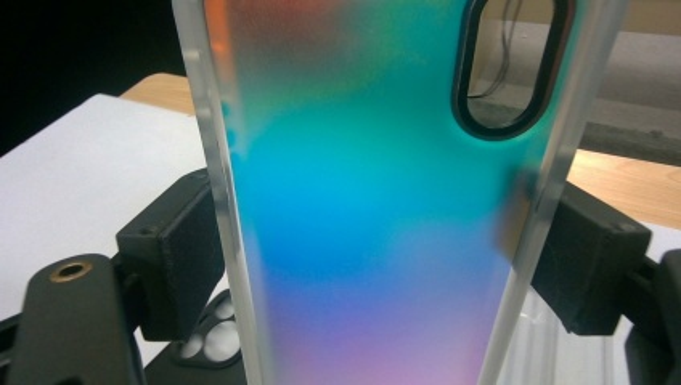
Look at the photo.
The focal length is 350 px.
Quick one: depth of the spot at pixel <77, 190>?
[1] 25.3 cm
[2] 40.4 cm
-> 2
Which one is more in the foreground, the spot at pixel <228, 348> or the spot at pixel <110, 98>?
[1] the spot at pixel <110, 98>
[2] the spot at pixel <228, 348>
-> 2
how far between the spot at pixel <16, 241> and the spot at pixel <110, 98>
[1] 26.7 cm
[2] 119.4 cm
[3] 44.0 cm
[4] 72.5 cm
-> 1
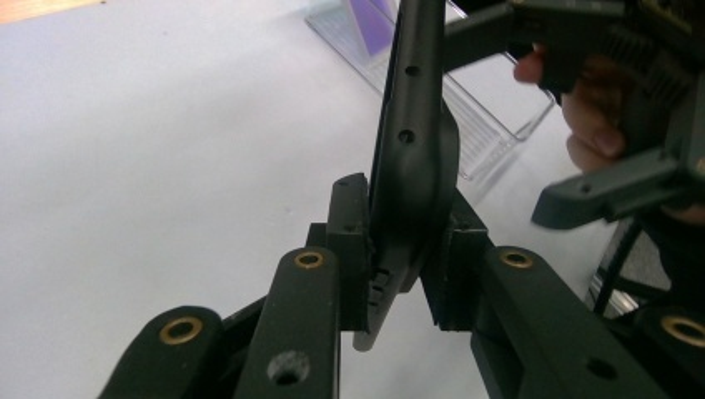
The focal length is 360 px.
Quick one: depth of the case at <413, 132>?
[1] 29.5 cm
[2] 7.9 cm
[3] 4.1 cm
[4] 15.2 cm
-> 2
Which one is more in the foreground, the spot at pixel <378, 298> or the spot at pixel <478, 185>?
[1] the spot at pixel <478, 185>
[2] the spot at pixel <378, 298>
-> 2
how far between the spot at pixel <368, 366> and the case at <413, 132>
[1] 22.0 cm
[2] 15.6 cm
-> 1
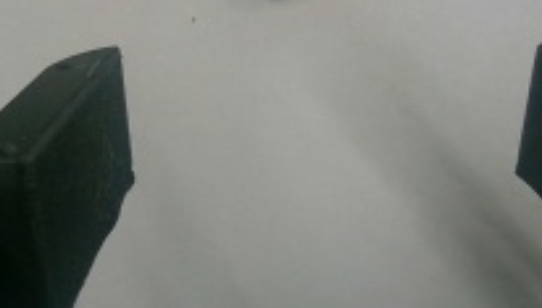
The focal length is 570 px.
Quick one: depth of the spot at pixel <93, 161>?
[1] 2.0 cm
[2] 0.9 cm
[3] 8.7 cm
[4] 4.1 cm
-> 3
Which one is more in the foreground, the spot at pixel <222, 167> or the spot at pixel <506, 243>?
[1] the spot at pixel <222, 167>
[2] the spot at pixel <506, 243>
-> 2
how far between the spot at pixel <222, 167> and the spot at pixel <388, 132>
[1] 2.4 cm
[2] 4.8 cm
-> 2
